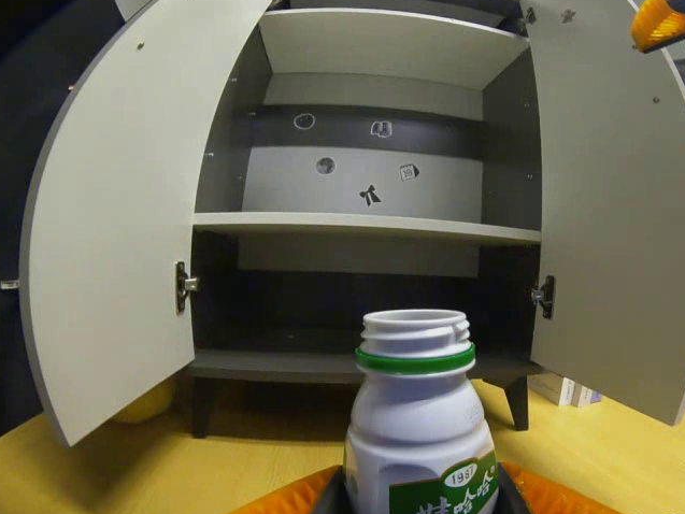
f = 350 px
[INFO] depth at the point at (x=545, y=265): 39.9 cm
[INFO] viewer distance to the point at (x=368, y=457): 9.1 cm
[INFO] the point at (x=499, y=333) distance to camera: 50.5 cm
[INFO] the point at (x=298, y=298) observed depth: 64.2 cm
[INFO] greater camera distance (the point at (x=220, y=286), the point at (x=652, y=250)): The point at (x=220, y=286)
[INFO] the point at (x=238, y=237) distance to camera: 61.4 cm
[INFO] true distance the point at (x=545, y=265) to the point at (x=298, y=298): 43.5 cm
